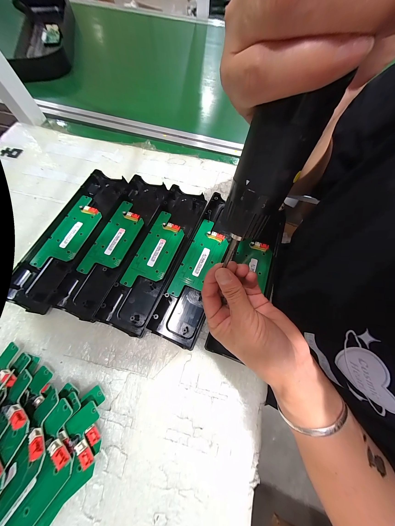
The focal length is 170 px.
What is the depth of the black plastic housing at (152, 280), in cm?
27.2
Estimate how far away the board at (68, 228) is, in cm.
27.8
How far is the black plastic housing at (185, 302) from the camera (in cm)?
26.8
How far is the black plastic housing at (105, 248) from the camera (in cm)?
27.7
